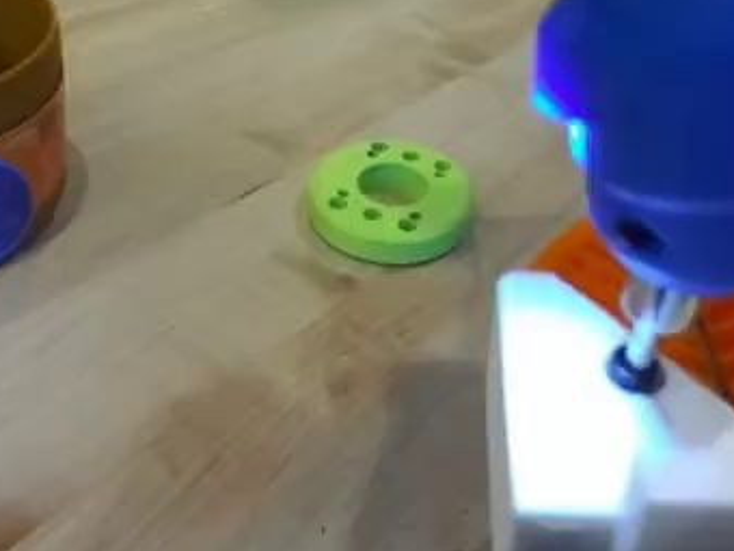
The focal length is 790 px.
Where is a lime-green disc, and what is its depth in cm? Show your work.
Pixel: (389, 193)
Endpoints: (307, 202), (471, 202)
Span in pixels = 471 - 307 = 164 px
Actual span ~ 8.7 cm
Distance = focal length * actual span / span in pixels = 790 * 8.7 / 164 = 41.9 cm
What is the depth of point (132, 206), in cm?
41.8
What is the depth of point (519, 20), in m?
0.674
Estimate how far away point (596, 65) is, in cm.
11.4
